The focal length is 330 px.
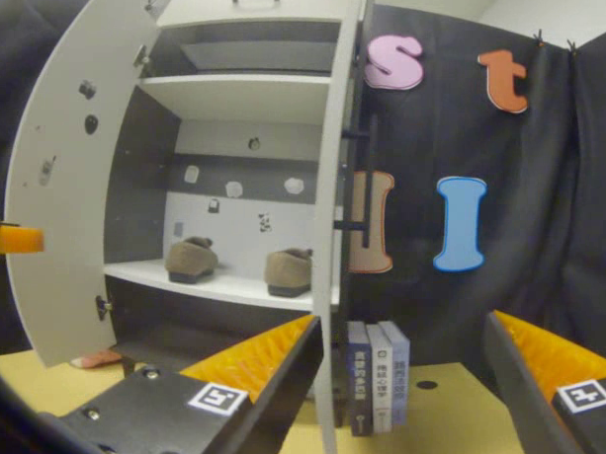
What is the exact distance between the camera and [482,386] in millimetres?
689

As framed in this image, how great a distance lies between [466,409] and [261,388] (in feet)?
2.526

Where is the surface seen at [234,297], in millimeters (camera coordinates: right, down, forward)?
(-125, 139, 538)

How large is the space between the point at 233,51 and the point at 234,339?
825mm

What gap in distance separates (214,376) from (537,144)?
1.079 meters

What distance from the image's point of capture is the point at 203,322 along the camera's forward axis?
31.85 inches

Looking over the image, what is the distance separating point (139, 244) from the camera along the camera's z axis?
2.439ft

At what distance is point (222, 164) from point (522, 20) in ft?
5.949

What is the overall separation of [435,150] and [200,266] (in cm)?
71.5

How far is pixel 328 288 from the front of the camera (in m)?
0.259

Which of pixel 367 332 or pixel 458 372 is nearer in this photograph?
pixel 367 332

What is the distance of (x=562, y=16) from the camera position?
77.4cm

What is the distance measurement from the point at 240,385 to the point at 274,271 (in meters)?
0.454

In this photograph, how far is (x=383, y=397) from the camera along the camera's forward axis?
1.715 feet

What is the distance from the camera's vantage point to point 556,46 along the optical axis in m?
0.741

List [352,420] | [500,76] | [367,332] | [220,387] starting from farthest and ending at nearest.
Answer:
1. [500,76]
2. [367,332]
3. [352,420]
4. [220,387]

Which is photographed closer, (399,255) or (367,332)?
(367,332)

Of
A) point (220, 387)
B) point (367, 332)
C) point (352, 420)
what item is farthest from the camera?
point (367, 332)

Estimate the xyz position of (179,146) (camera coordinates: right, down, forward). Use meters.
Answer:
(-0.372, -0.241, 0.846)

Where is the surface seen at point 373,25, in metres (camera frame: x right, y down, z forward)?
(0.181, -0.751, 0.828)

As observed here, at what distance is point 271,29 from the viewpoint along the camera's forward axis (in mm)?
584

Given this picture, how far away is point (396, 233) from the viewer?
2.834ft

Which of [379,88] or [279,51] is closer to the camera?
[279,51]
